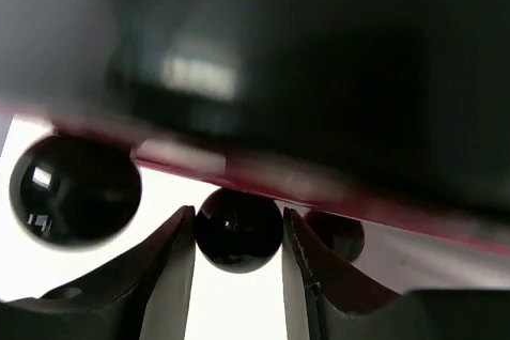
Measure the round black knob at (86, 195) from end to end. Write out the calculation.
True size ~ 2.8 cm
Opposite edges: (11, 179), (137, 206)
Apparent size = sqrt((137 - 11)**2 + (206 - 179)**2) = 129 px
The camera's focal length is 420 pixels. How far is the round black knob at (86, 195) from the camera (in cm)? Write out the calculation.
Distance = focal length * true size / apparent size = 420 * 2.8 / 129 = 9.1 cm
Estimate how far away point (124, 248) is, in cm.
36.0
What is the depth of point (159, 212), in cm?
33.7
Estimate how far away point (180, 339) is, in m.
0.116
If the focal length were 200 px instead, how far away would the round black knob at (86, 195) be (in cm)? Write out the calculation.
Distance = focal length * true size / apparent size = 200 * 2.8 / 129 = 4.3 cm
